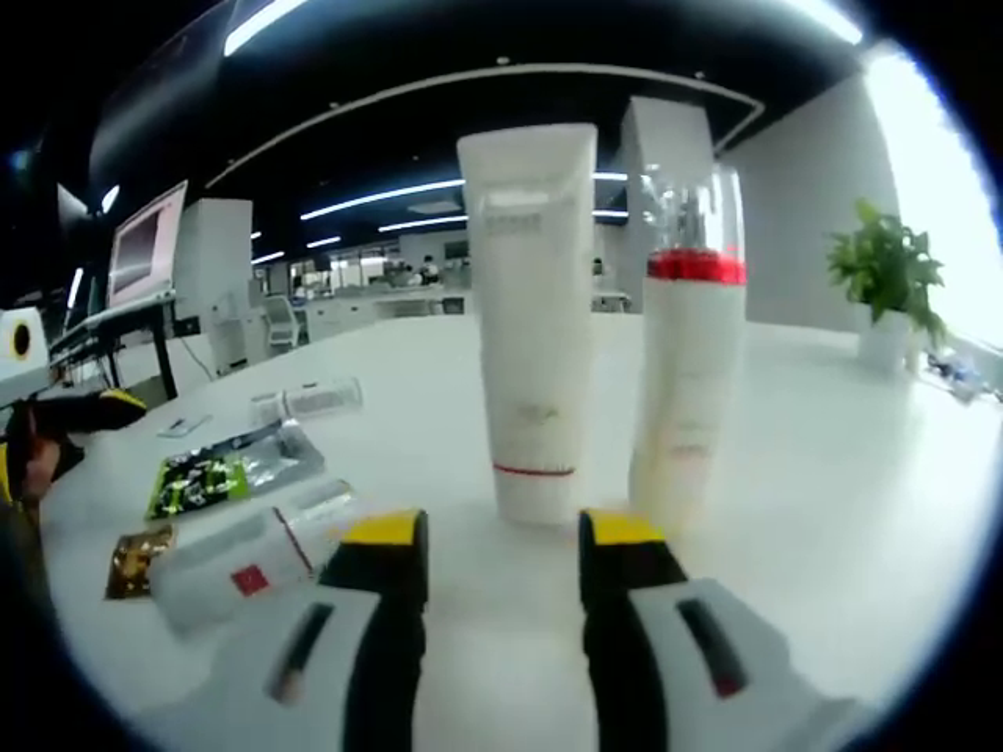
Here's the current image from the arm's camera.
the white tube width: 4.5 centimetres.
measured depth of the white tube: 12.7 centimetres.
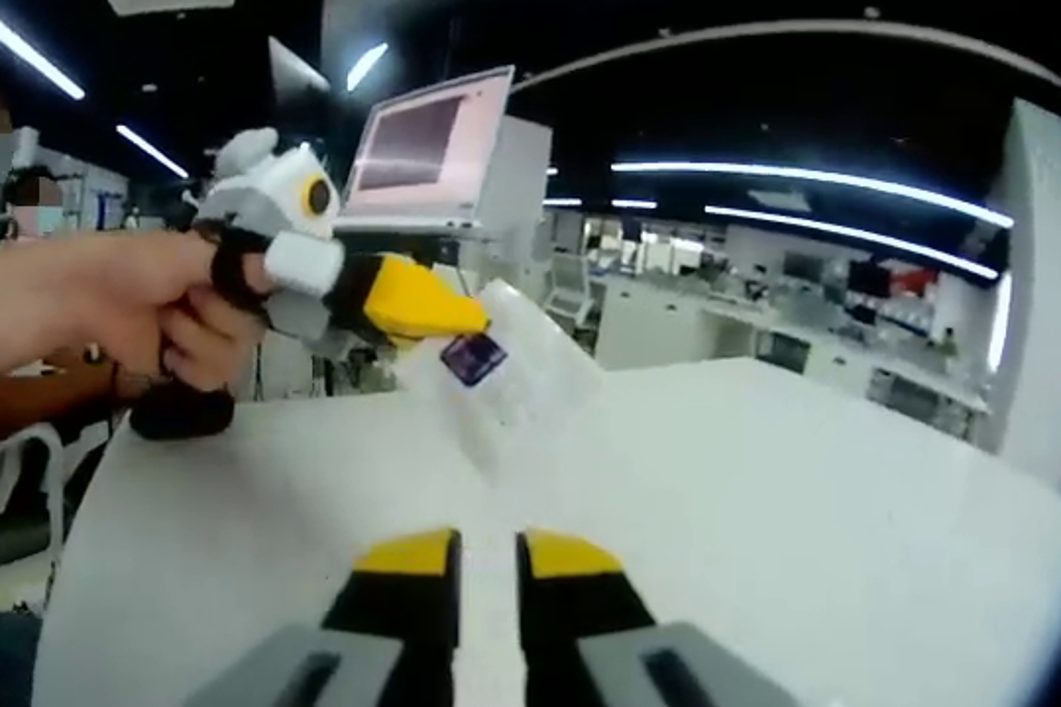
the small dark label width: 2.0 centimetres.
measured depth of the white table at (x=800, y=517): 24.6 centimetres.
